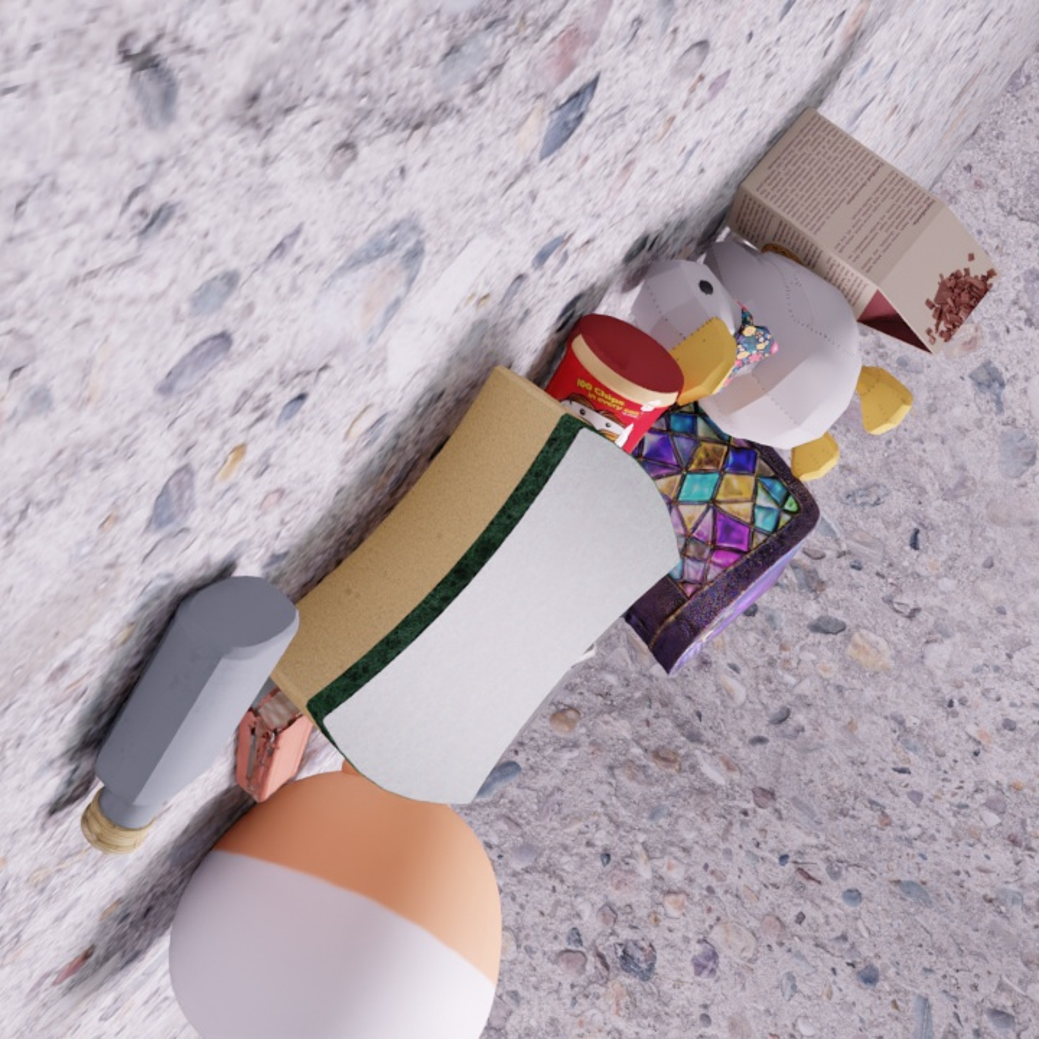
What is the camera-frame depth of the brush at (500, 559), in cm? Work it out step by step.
Opposite edges: (611, 440), (345, 758)
True span across the view ≈ 25.8 cm
Span in the image = sqrt((611 - 345)^2 + (758 - 440)^2) = 415 px
Focal length ≈ 1320 px
Depth = focal length * true span / span in the image = 1320 * 25.8 / 415 = 82.1 cm
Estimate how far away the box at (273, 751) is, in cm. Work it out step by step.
Opposite edges: (236, 785), (305, 716)
True span across the view ≈ 6.7 cm
Span in the image = sqrt((305 - 236)^2 + (785 - 716)^2) = 98 px
Depth = focal length * true span / span in the image = 1320 * 6.7 / 98 = 90.2 cm
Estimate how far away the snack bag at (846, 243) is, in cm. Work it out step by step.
Opposite edges: (758, 162), (971, 314)
True span across the view ≈ 21.4 cm
Span in the image = sqrt((971 - 758)^2 + (314 - 162)^2) = 262 px
Depth = focal length * true span / span in the image = 1320 * 21.4 / 262 = 107.8 cm
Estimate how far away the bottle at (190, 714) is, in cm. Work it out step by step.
Opposite edges: (260, 577), (100, 850)
True span across the view ≈ 15.8 cm
Span in the image = sqrt((260 - 100)^2 + (850 - 577)^2) = 316 px
Depth = focal length * true span / span in the image = 1320 * 15.8 / 316 = 66.0 cm
